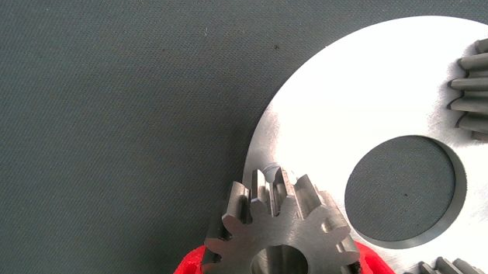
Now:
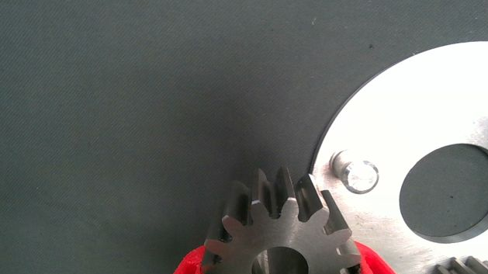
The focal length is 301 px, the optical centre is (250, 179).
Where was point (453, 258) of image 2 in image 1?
[421, 263]
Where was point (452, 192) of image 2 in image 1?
[405, 189]
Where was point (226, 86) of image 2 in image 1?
[129, 121]
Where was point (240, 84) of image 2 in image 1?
[143, 117]
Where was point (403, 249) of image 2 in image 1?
hidden
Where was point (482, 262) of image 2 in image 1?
[451, 264]
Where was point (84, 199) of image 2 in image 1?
[8, 269]
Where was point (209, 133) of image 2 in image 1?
[124, 175]
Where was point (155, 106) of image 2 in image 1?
[59, 157]
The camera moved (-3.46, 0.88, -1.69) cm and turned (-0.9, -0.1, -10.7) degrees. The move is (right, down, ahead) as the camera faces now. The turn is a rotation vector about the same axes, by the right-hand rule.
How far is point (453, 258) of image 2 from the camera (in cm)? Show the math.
Match in image 1: (421, 263)
Lens distortion: small
With the camera's turn undone = (421, 263) rotated by (0.9, 0.1, 10.7) degrees = (403, 288)
Shift in x = 403 − 453 = -50 px
Pixels from centre = 403 − 250 = 153 px
Depth = (focal length × move right − pixels from centre × move ahead) / shift = (301 × (-3.46) − 153 × (-1.69)) / (-50) = (-1041.46 − (-258.57)) / (-50) = -782.89 / (-50) = 15.7 cm
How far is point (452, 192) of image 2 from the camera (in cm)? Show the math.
Match in image 1: (405, 189)
Lens distortion: small
With the camera's turn undone = (405, 189) rotated by (0.9, 0.1, 10.7) degrees = (401, 213)
Shift in x = 401 − 452 = -51 px
Pixels from centre = 401 − 250 = 151 px
Depth = (focal length × move right − pixels from centre × move ahead) / shift = (301 × (-3.46) − 151 × (-1.69)) / (-51) = (-1041.46 − (-255.19)) / (-51) = -786.27 / (-51) = 15.4 cm
